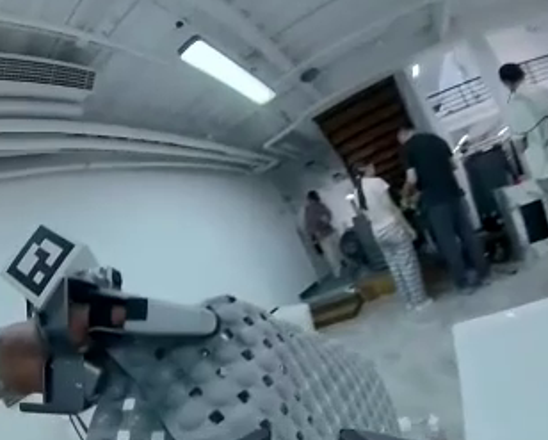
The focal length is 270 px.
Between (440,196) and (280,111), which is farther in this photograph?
(280,111)

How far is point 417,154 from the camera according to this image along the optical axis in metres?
2.228

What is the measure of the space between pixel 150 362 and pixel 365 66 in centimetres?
373.5

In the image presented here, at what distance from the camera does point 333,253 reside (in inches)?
176.78

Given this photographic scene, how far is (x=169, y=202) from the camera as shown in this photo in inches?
111.30

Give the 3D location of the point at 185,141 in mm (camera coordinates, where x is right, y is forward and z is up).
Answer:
(-881, 2760, 807)

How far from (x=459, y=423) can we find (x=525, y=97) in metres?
2.019

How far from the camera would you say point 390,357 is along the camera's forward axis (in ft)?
5.546

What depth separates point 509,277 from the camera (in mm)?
1940

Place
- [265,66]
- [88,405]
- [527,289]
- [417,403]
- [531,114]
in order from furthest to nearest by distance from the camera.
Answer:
[265,66] → [527,289] → [531,114] → [417,403] → [88,405]

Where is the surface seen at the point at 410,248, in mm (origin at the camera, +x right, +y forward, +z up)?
(1272, 2334, -222)

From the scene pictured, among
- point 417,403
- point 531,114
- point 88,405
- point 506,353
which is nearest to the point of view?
point 88,405

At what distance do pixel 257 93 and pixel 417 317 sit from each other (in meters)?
2.559

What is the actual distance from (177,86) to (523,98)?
8.968 ft

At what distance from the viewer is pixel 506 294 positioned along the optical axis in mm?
1686

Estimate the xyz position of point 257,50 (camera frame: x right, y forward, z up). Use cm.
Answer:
(-17.6, 243.3, 156.2)

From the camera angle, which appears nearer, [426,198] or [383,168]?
[426,198]

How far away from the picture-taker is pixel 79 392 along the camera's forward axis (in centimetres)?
16.9

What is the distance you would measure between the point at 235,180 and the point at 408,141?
7.990ft

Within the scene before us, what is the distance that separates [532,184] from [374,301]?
2249 mm

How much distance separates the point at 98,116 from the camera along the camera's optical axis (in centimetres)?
229.6

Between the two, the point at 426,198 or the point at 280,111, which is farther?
the point at 280,111

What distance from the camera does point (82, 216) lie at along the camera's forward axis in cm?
199.6
